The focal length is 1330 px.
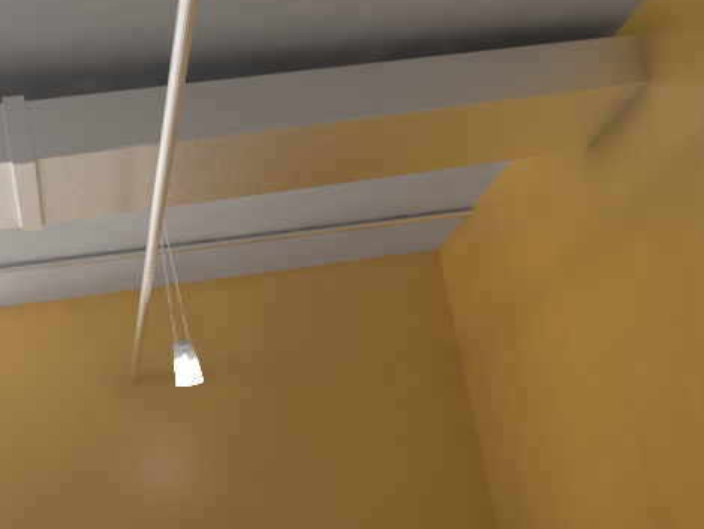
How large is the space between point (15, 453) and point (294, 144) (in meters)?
4.52

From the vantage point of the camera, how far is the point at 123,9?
628cm

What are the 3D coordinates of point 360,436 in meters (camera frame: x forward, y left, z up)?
(10.88, -0.07, -1.41)

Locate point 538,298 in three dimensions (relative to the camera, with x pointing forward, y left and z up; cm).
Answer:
(930, -131, -24)

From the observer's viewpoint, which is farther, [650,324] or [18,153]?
[650,324]

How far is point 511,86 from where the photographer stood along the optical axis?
709 centimetres

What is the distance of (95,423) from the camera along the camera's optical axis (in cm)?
1052

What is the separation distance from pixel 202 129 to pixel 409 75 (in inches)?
44.0

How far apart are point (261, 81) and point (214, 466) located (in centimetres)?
457

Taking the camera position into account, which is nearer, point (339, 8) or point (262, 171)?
point (339, 8)

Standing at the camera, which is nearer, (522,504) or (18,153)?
(18,153)

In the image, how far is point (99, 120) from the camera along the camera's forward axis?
21.7 ft

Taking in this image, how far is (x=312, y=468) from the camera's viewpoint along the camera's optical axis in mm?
10729

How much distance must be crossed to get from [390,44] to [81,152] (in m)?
1.73

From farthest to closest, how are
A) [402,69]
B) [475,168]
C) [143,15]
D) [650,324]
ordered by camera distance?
[475,168] → [650,324] → [402,69] → [143,15]

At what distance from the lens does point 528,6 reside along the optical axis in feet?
23.0

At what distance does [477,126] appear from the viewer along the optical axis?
7.35m

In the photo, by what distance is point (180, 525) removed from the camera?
10.4m

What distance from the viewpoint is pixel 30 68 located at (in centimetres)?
669

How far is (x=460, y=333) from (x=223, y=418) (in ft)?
6.86

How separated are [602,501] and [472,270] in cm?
262

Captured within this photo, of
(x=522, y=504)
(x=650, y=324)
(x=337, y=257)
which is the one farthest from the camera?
(x=337, y=257)

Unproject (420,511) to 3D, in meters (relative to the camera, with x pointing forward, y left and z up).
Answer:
(10.78, -0.56, -2.02)
